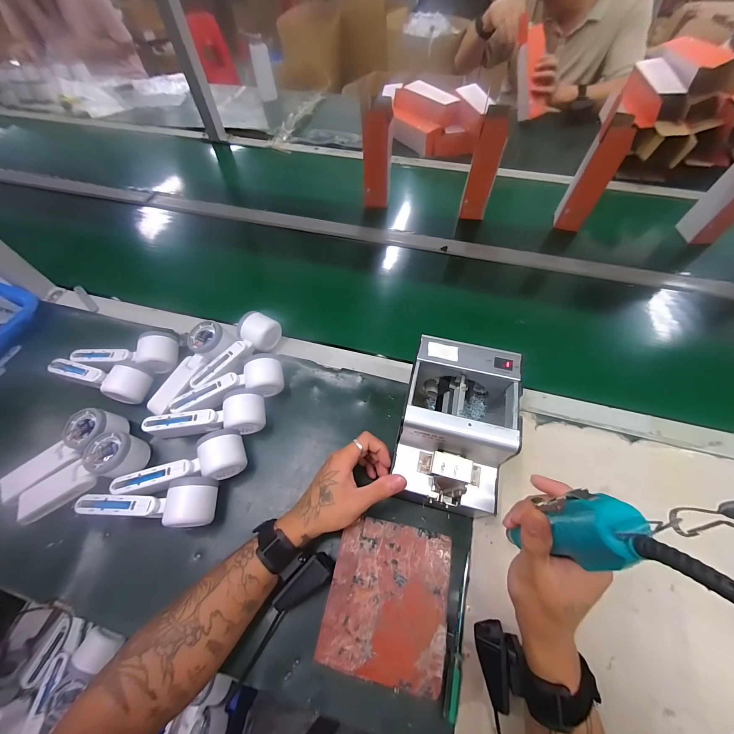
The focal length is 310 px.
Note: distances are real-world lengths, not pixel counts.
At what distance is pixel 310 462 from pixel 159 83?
4.787ft

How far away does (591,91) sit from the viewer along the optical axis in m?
0.925

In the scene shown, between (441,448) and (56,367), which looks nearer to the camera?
(441,448)

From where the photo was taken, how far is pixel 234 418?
0.450 m

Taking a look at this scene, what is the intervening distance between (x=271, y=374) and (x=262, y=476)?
0.153 meters

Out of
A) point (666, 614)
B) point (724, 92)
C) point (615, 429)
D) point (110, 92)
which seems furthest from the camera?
point (110, 92)

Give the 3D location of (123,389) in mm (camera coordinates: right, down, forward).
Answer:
(-380, 36, 484)

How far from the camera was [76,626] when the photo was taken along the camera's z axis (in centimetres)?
54.2

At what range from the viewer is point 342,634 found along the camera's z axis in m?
0.329

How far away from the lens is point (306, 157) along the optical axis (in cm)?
112.8

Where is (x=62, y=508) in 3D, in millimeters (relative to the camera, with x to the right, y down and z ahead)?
(-406, 189, 414)

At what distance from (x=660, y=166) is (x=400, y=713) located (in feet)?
4.054

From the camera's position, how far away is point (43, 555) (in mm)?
406

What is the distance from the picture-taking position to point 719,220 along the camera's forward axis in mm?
636

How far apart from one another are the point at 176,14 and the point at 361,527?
1.186 meters

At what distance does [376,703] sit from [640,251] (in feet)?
4.069

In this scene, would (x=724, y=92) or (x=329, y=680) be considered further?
(x=724, y=92)

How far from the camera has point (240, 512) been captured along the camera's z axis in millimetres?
425

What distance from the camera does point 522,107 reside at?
37.18 inches

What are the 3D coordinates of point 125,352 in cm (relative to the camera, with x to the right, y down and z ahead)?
(-39.5, -2.4, 50.8)

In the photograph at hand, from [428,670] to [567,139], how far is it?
1.364 meters

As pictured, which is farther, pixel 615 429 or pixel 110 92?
pixel 110 92

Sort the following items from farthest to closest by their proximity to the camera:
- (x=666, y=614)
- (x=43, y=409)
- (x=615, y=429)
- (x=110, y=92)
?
1. (x=110, y=92)
2. (x=43, y=409)
3. (x=615, y=429)
4. (x=666, y=614)
